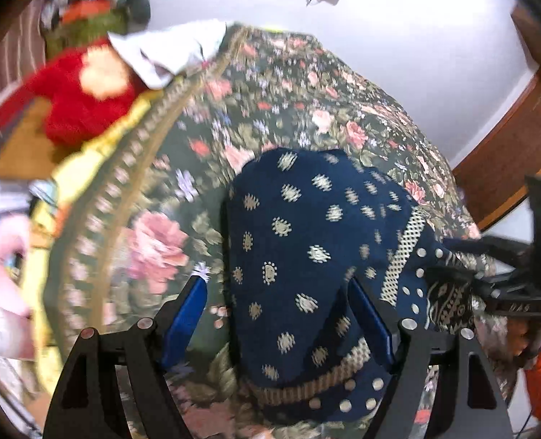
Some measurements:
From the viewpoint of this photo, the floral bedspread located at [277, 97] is 370 millimeters away.
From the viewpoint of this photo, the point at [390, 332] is 62 millimeters away.
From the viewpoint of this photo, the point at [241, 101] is 313 millimeters away.
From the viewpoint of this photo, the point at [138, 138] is 189 millimeters away.
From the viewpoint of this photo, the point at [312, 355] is 101 millimeters away.
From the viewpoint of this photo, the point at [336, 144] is 359 millimeters away.
